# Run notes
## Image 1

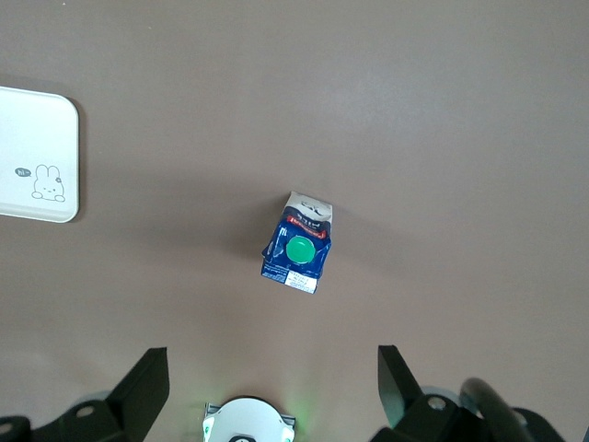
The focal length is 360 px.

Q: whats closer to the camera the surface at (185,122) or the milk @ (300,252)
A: milk @ (300,252)
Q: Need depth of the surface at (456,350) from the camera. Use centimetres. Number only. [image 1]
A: 68
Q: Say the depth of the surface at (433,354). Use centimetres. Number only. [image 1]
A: 69
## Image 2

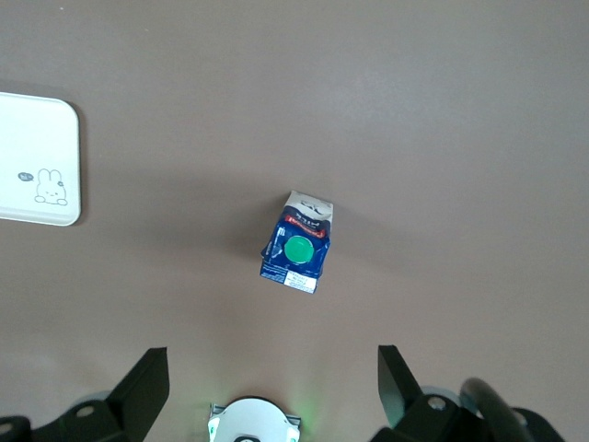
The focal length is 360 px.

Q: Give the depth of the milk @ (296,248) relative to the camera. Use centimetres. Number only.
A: 43
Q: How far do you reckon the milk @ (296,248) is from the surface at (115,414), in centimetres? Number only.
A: 32
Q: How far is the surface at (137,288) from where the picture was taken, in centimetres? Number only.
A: 68
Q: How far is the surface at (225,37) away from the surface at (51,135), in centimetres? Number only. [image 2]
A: 35
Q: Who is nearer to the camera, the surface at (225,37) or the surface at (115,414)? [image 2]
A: surface at (115,414)
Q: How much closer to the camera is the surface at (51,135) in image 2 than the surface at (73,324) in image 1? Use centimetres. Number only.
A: 10
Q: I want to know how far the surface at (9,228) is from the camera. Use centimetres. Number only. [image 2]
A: 66
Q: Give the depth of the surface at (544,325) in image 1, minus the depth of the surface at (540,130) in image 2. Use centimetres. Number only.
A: 9
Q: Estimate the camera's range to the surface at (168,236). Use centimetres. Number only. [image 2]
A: 65
